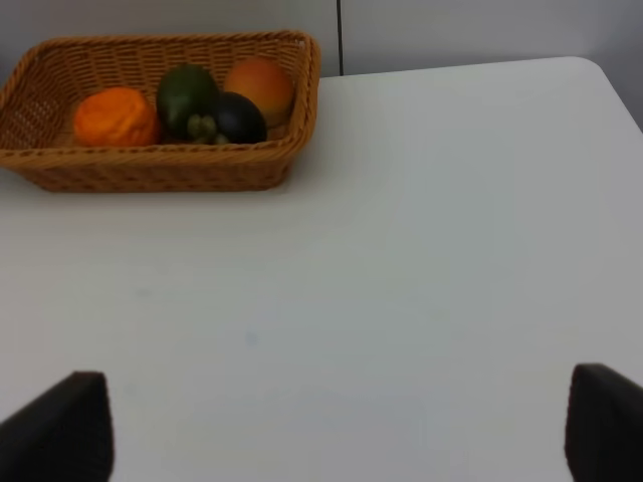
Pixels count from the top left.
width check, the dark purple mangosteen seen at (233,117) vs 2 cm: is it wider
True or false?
True.
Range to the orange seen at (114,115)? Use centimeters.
It's 53.7 cm away.
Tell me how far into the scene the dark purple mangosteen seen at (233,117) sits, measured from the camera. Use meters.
Looks like 0.519 m.
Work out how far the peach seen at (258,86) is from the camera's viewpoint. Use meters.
Roughly 0.572 m from the viewpoint.
